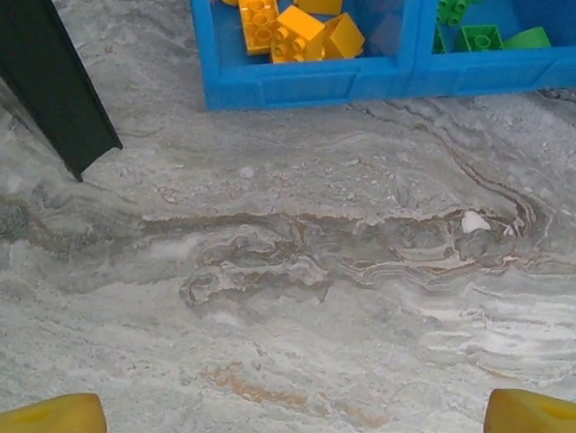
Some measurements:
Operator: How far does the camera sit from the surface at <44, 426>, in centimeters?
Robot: 7.3
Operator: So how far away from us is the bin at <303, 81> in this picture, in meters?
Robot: 0.343
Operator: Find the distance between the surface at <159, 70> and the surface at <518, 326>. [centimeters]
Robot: 35.0
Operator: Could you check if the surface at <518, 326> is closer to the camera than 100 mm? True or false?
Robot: False
